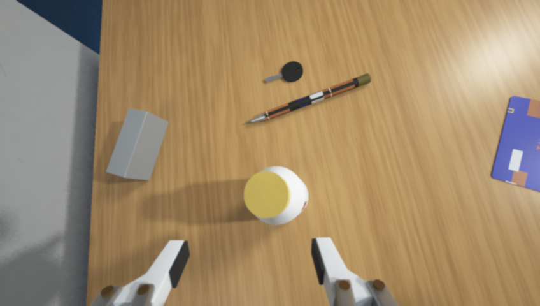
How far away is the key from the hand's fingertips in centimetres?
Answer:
Around 21.2 cm
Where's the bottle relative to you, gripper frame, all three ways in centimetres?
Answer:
1.6 cm right, 2.2 cm up and 2.1 cm forward
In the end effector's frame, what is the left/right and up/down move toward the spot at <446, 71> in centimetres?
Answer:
20.3 cm right and 10.0 cm up
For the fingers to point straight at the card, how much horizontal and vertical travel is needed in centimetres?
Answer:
24.8 cm right and 3.4 cm up
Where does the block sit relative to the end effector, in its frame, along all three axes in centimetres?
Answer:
14.2 cm left, 1.8 cm up and 14.5 cm forward
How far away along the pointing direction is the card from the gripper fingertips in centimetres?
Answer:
Around 8.8 cm
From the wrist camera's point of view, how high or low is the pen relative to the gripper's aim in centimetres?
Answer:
7.1 cm up
